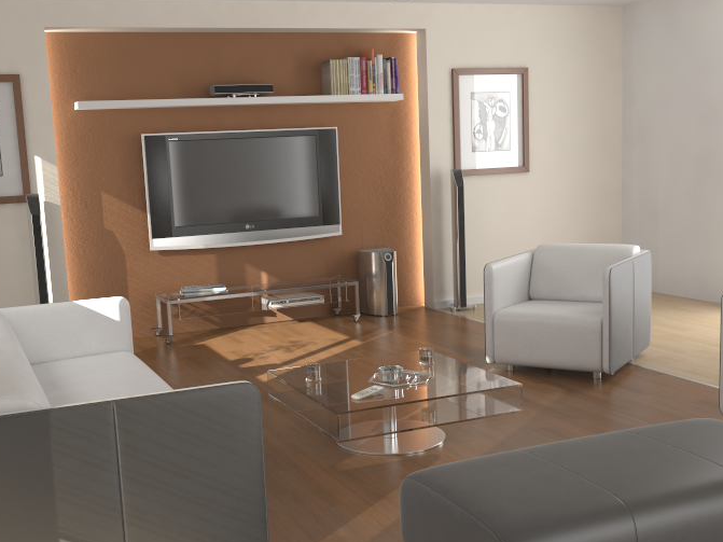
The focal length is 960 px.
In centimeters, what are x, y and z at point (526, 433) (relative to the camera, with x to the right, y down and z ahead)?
(78, 77, 453)

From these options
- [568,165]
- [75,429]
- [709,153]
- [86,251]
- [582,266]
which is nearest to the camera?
[75,429]

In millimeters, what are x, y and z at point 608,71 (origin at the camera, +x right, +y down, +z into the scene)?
(2190, -1768, 8648)

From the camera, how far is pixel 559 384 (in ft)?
17.9

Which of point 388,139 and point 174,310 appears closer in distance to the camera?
point 174,310

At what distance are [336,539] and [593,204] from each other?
599 centimetres

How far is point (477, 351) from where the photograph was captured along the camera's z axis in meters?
6.38

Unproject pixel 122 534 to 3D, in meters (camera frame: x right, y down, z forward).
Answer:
(-0.73, 0.81, 2.87)

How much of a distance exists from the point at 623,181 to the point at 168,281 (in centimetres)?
422

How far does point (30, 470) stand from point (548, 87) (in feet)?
21.7

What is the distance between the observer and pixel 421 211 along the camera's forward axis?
8.21m

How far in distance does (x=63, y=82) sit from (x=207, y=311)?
2002 mm

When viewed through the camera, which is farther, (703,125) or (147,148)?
(703,125)

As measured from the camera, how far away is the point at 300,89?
7.74 metres

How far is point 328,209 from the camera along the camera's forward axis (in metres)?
7.84

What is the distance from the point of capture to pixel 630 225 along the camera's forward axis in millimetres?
8767

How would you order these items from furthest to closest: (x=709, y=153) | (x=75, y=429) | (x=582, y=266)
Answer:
(x=709, y=153)
(x=582, y=266)
(x=75, y=429)

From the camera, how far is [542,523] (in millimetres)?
2630

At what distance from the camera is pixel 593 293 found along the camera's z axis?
5.95m

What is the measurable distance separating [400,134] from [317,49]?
1005 mm

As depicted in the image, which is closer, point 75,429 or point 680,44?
point 75,429

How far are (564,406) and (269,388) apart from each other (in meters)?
1.53

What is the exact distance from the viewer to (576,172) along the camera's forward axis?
339 inches
